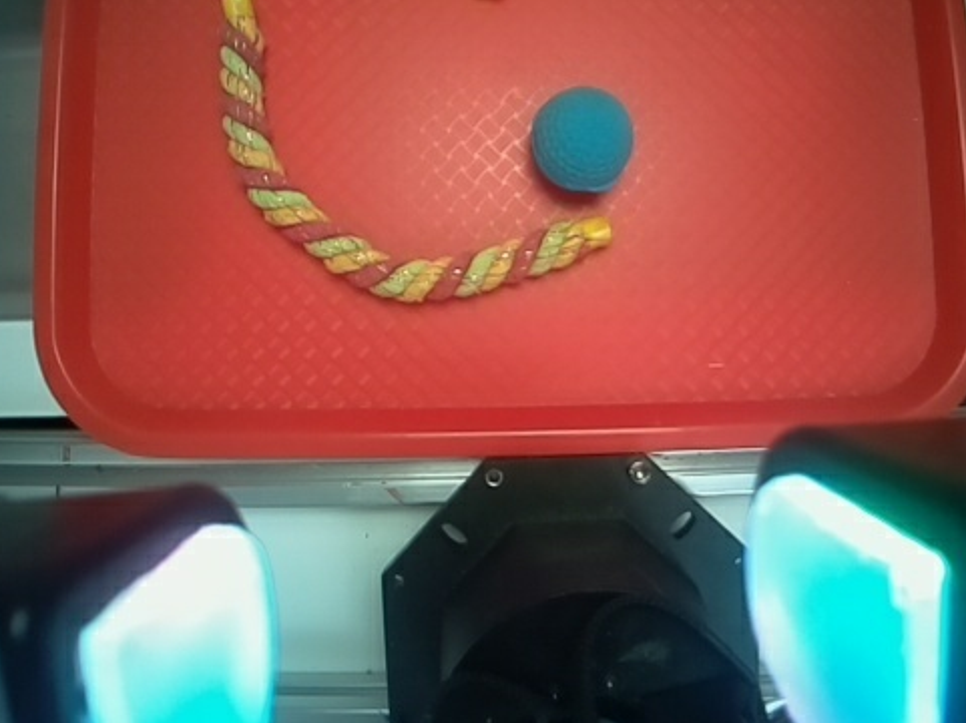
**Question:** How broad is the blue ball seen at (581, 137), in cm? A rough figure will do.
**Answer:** I'd estimate 4cm.

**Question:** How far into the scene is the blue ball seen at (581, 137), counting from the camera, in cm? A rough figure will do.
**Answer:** It's 25cm away.

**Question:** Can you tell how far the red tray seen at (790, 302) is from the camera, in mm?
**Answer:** Depth: 283mm.

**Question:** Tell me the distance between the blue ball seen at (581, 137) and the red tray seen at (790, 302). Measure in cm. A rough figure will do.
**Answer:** It's about 12cm.

